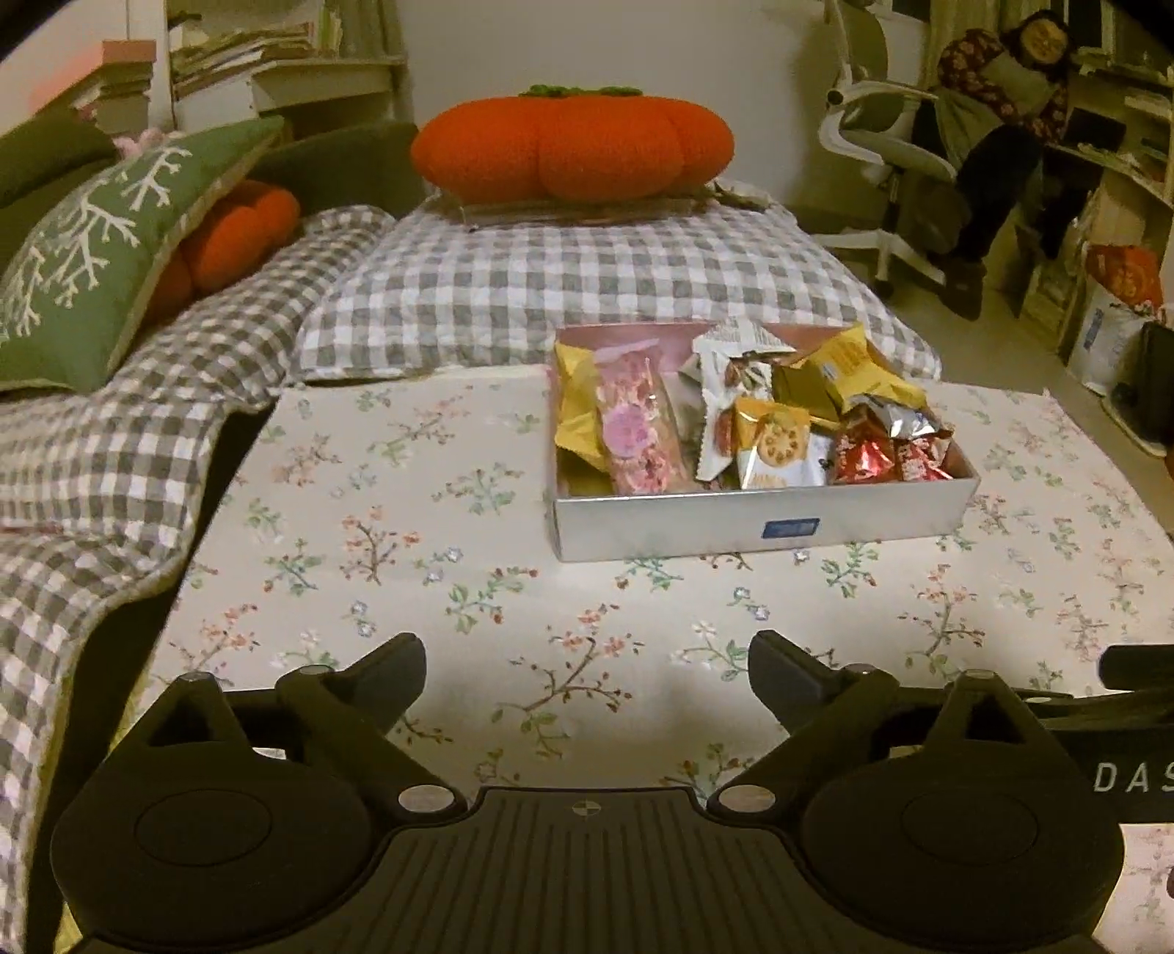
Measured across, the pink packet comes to 1.5 inches.
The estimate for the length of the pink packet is 3.2 inches.
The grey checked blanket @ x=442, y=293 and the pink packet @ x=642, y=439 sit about 9.7 inches from each other.
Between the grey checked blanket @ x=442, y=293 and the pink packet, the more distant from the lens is the grey checked blanket.
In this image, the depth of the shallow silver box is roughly 10.8 inches.
